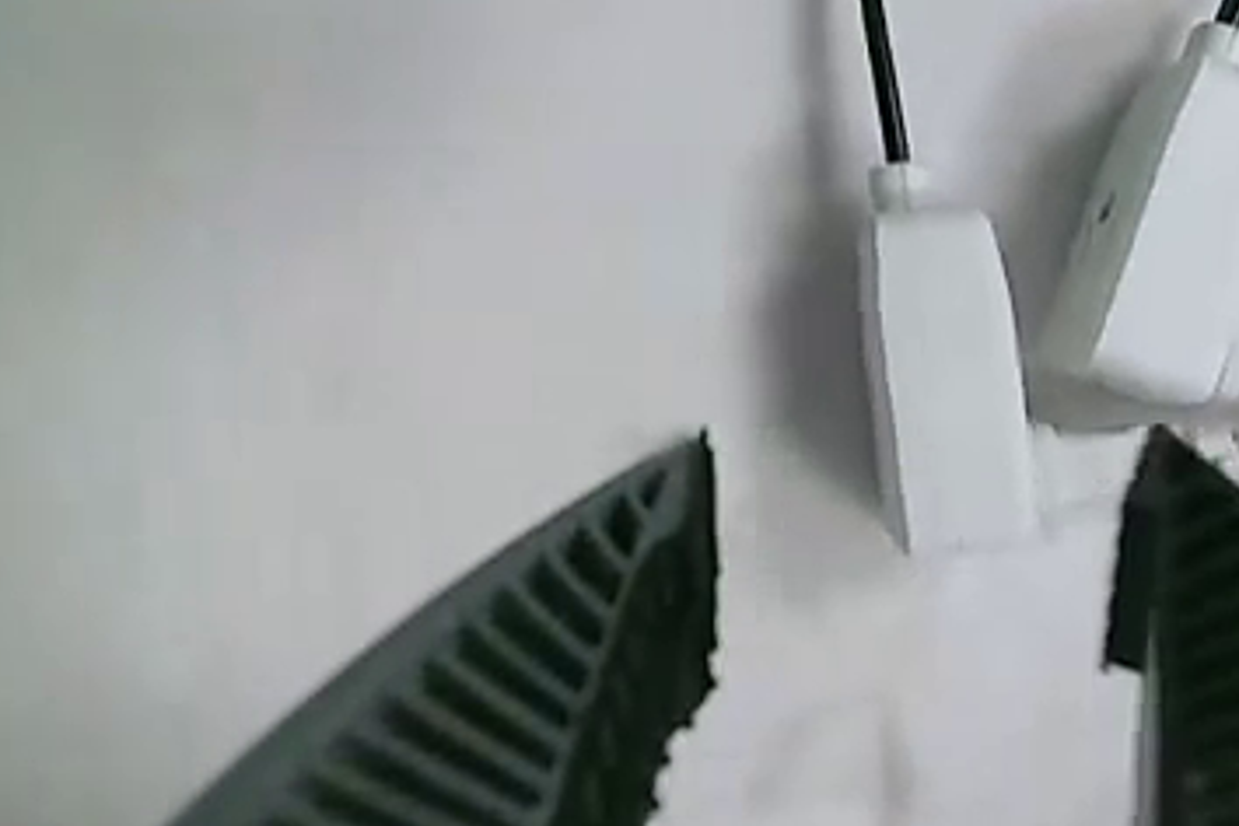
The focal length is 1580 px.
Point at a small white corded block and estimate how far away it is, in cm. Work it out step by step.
Pixel: (950, 376)
Endpoints: (927, 202), (966, 550)
Apparent size = √((966 − 927)² + (550 − 202)²) = 350 px
Physical size ≈ 4.9 cm
Distance = focal length × physical size / apparent size = 1580 × 4.9 / 350 = 22.1 cm
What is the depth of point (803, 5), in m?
0.25
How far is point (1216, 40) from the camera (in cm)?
23.0
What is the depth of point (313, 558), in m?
0.24
